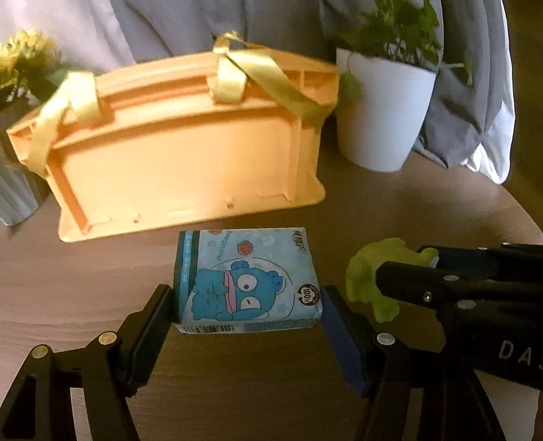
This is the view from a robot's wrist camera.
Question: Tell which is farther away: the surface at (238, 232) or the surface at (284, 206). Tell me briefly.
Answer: The surface at (284, 206), by depth.

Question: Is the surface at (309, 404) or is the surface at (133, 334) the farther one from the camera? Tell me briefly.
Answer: The surface at (309, 404) is more distant.

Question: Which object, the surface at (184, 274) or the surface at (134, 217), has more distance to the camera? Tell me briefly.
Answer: I think the surface at (134, 217).

